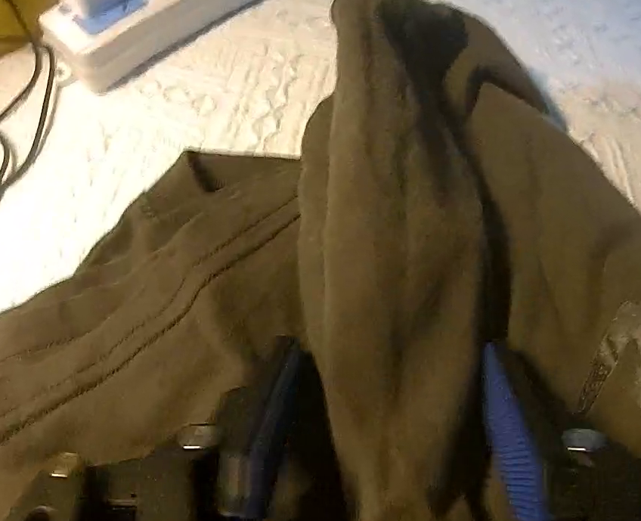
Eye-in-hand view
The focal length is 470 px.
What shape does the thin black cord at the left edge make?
A curved loop
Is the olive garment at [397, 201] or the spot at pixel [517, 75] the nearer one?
olive garment at [397, 201]
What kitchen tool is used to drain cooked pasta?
A colander
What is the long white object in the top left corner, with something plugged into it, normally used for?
Supplying power to electrical devices
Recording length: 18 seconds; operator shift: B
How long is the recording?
The recording is 18 seconds long.
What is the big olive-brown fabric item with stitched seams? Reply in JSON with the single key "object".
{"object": "garment"}
